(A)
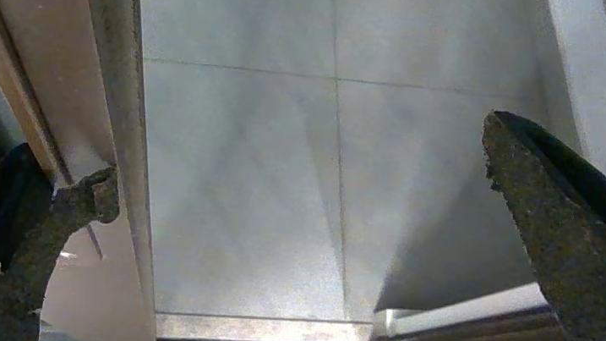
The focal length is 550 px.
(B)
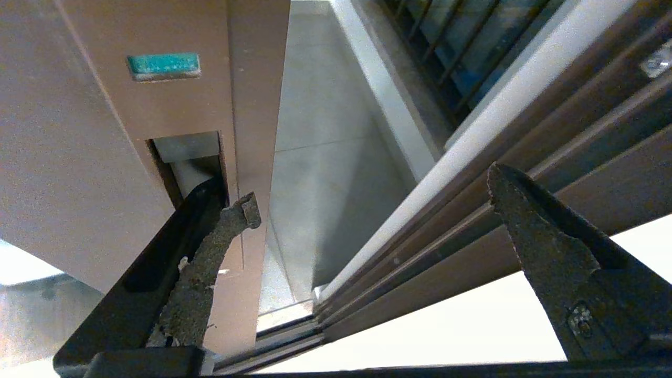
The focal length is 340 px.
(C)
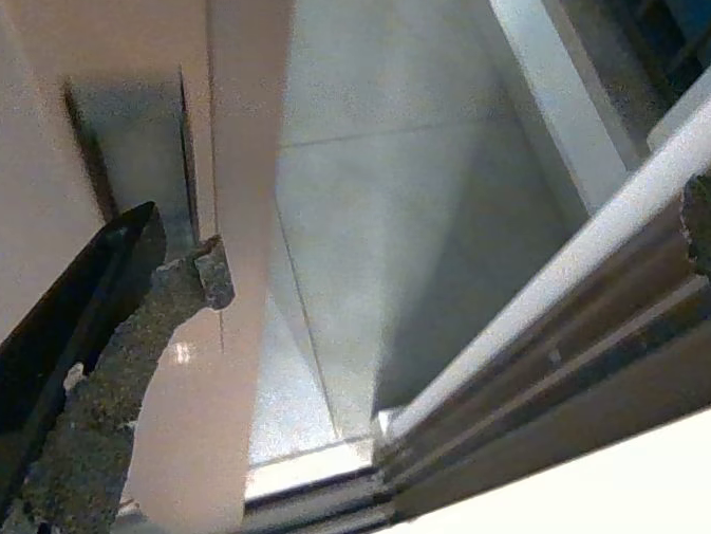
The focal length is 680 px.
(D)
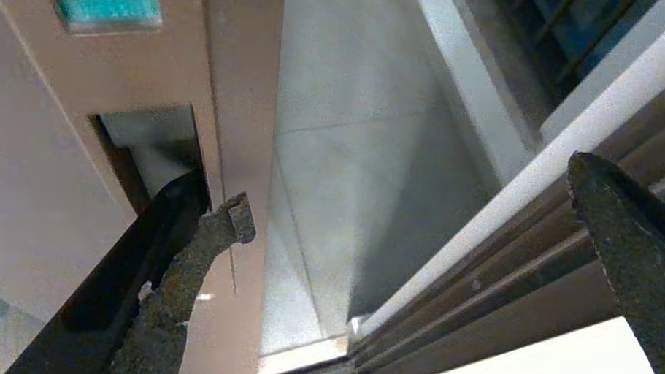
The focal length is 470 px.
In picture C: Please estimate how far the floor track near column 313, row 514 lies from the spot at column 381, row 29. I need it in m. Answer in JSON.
{"value_m": 1.01}

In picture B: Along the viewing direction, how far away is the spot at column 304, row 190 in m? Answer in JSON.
{"value_m": 1.31}

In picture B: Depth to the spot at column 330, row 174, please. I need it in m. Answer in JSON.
{"value_m": 1.36}

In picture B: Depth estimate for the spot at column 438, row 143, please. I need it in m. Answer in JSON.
{"value_m": 1.25}

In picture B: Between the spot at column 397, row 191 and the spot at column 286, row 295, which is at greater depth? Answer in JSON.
{"value": "spot at column 397, row 191"}

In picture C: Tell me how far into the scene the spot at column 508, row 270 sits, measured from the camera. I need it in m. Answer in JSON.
{"value_m": 1.35}

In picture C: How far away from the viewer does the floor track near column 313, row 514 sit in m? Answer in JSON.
{"value_m": 1.11}

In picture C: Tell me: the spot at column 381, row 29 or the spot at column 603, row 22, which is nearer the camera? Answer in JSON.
{"value": "spot at column 603, row 22"}

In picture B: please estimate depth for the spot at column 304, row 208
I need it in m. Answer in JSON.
{"value_m": 1.28}

